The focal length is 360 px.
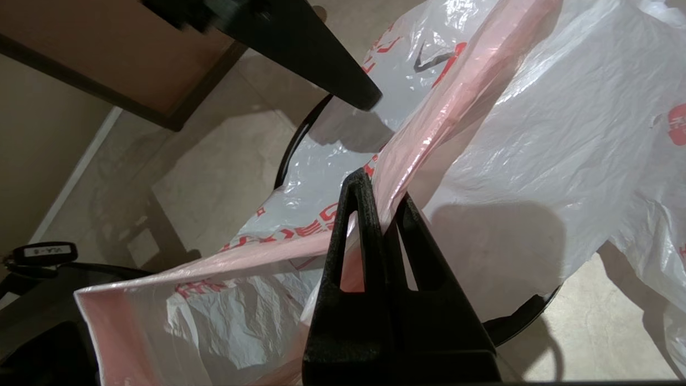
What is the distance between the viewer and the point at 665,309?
1.343 feet

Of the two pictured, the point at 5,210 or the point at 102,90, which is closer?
the point at 102,90

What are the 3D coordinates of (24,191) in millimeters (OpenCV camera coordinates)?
(-769, -4, 850)

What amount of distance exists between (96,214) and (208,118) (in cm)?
38.8

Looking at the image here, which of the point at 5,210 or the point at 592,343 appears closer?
the point at 592,343

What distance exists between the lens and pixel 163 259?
73.8cm

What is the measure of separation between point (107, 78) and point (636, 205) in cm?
78.2

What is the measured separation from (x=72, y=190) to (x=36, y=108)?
0.236 m

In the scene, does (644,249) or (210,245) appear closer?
(644,249)

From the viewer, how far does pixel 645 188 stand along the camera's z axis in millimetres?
314

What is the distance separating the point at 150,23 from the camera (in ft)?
1.985

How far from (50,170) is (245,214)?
567 millimetres

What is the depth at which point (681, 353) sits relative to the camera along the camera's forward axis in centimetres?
35.6

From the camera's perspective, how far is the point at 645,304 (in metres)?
0.419

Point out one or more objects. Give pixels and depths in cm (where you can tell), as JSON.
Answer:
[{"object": "bag", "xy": [543, 133]}, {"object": "key fob", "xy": [40, 252], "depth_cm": 40.2}]

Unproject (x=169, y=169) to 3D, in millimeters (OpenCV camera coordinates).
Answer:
(-380, -50, 778)

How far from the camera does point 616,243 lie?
14.34 inches

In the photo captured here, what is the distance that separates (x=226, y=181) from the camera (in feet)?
2.318
